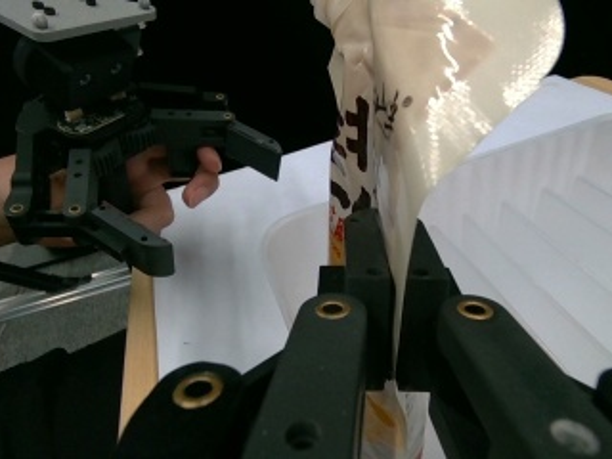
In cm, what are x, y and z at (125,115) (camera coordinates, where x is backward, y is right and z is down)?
(-23.9, -9.9, -6.3)

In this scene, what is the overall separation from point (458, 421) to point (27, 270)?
145.6 centimetres

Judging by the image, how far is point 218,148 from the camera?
0.917 ft

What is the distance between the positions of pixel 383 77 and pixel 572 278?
0.20 m

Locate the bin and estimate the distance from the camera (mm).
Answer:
[611,238], 207 mm

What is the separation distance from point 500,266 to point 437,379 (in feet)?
0.62

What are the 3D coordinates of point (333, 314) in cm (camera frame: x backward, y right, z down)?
(-7.0, 0.5, 1.4)

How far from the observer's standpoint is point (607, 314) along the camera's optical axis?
19.3cm

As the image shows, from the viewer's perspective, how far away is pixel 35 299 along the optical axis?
4.245 feet

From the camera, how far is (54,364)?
1.198 ft

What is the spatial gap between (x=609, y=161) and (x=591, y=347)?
115 mm

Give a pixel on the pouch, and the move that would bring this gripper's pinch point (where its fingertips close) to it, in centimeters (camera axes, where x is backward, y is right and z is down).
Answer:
[417, 98], offset (4.2, 0.0, -2.9)

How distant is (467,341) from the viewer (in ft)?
0.20

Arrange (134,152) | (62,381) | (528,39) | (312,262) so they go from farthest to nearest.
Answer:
(62,381)
(134,152)
(312,262)
(528,39)

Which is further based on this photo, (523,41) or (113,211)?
(113,211)

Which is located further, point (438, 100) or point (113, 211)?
point (113, 211)

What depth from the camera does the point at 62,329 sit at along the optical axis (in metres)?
1.19

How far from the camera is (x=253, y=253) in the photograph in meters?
0.34

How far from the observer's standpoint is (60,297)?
128.1 cm
